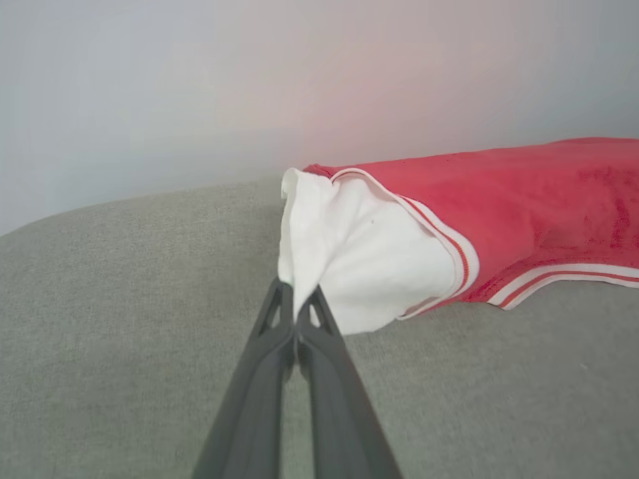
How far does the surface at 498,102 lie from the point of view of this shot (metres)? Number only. 0.426
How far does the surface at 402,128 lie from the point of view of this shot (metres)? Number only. 0.434
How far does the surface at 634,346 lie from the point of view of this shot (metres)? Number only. 0.205
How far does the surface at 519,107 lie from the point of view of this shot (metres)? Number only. 0.439
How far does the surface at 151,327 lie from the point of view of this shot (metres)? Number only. 0.211
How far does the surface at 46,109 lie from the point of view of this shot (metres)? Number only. 0.324
